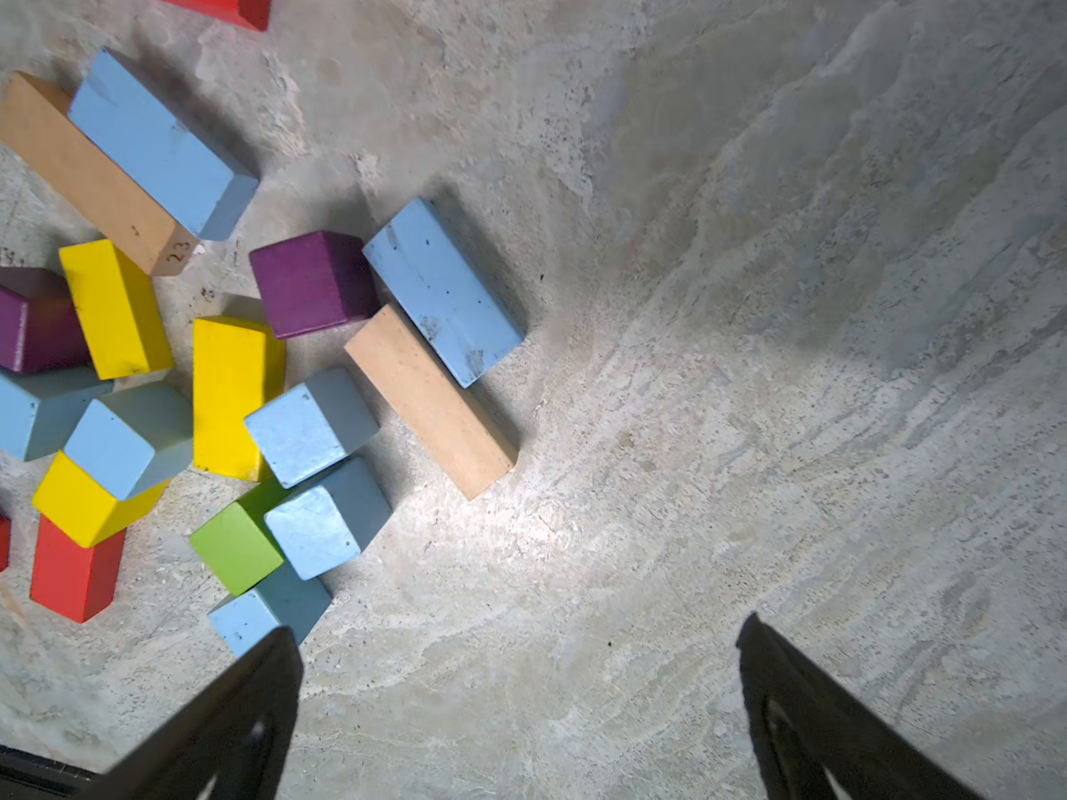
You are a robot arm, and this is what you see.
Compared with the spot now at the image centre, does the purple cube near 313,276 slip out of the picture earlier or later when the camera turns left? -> later
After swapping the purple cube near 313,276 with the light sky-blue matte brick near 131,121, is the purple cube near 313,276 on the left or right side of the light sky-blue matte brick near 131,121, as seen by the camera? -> left
